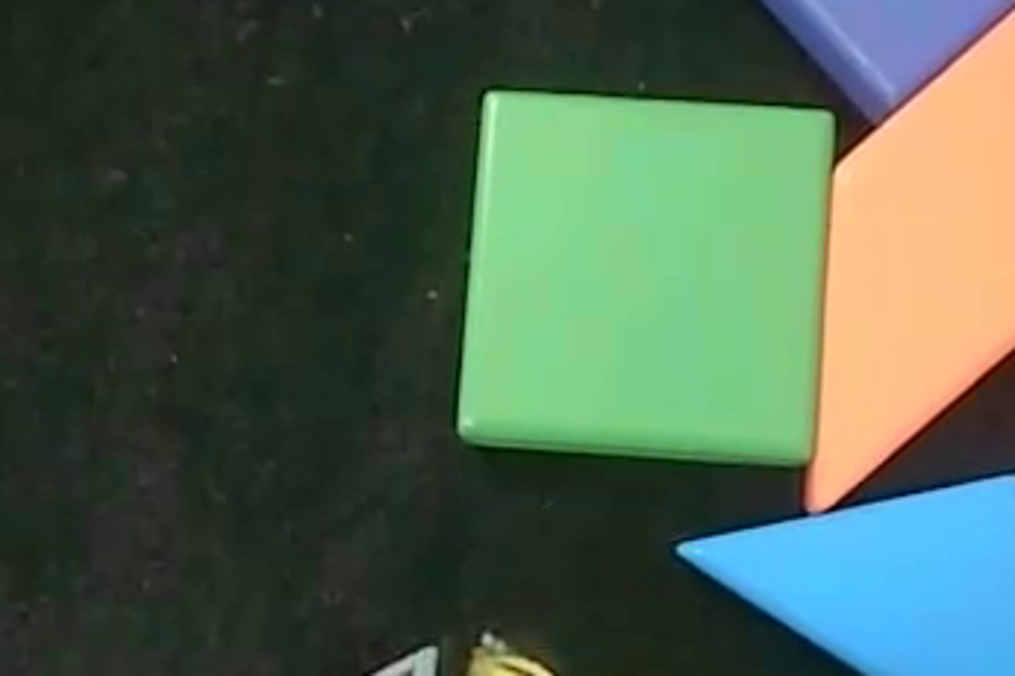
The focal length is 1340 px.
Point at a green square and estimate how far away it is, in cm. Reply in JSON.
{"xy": [648, 254], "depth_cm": 13.2}
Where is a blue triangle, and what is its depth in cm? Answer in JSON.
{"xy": [922, 592], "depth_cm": 13.0}
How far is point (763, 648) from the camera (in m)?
0.14
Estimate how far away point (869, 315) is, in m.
0.13
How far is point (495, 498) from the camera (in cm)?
13.9
